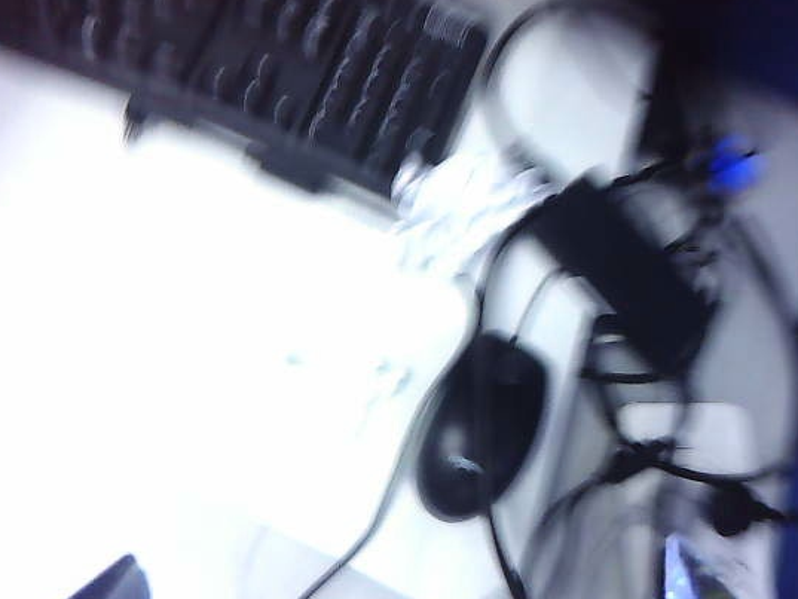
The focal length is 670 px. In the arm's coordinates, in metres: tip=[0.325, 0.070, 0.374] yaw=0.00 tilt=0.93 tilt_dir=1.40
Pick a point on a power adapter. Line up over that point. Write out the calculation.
Power adapter: at (624, 263)
Spot straight below the gripper: (331, 554)
Error right in the picture ≈ 0.168 m
Error up in the picture ≈ 0.179 m
Picture right, in the arm's axes = (cos(yaw), sin(yaw)) = (cos(0.00), sin(0.00)) = (1.000, 0.000)
Picture up, in the arm's axes = (-sin(yaw), cos(yaw)) = (0.000, 1.000)
Move = error right · picture right + error up · picture up = 0.168 · (1.000, 0.000) + 0.179 · (0.000, 1.000) = (0.168, 0.179) m
Target = tip + move = (0.325, 0.070) + (0.168, 0.179) = (0.493, 0.249) m
Length of the move = √(0.168² + 0.179²) = 0.245 m
Lined up to begin with (within 0.02 m)? 0.245 ≥ 0.02, so no
